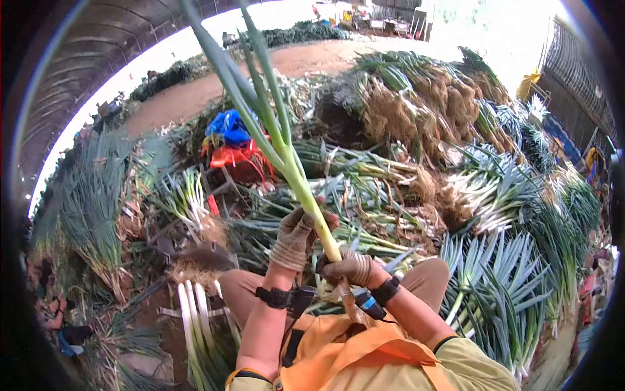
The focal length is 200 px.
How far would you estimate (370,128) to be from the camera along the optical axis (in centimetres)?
139.2

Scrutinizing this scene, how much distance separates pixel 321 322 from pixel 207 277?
587 mm

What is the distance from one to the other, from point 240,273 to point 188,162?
1381 millimetres

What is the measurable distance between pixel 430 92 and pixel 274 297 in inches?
72.41

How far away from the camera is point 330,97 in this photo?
6.461ft

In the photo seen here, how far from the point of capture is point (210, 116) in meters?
1.47

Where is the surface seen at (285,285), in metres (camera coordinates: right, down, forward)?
(-0.062, 0.150, 0.334)

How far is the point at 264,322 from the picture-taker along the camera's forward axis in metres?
0.29

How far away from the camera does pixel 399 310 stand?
1.116 feet

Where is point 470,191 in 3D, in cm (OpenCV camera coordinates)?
(101.3, -6.6, 106.9)

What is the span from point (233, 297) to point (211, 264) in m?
0.41

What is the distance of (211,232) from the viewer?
0.78 metres

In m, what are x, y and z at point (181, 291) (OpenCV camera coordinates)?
(-0.585, 0.381, 0.638)

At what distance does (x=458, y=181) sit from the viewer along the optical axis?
3.733ft

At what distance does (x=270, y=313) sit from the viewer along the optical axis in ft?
1.00

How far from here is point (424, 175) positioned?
41.60 inches

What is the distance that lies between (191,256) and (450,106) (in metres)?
2.20
